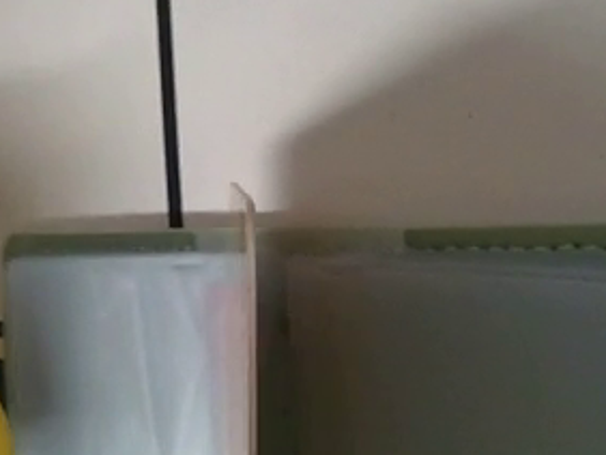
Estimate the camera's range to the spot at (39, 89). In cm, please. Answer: 18
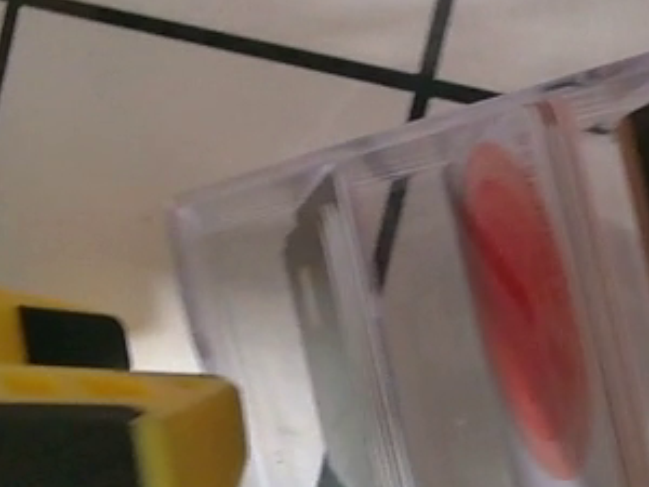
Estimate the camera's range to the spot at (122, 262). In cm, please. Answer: 20
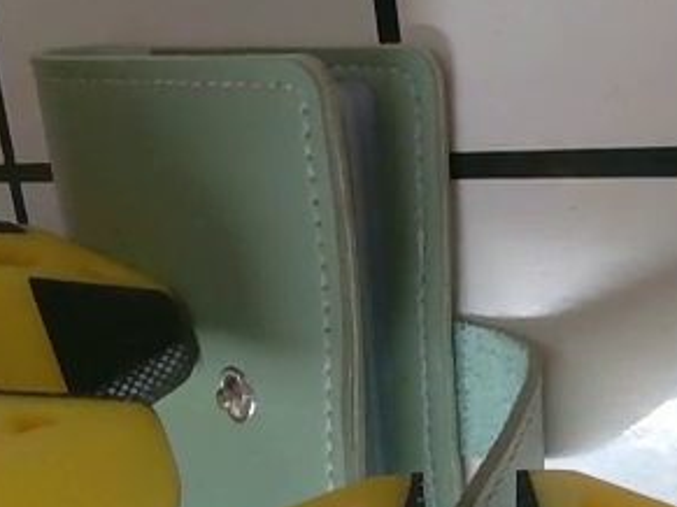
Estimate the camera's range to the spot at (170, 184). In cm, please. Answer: 14
